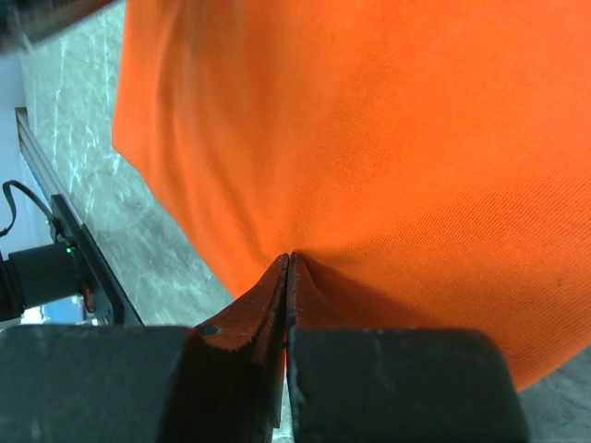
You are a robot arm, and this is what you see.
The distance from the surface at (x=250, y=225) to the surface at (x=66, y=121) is 323 mm.
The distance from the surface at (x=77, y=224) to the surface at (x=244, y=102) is 362 mm.
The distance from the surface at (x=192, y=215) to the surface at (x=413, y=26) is 137 mm.
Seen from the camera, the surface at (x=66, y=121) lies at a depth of 369 mm.
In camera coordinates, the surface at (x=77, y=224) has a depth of 415 mm.
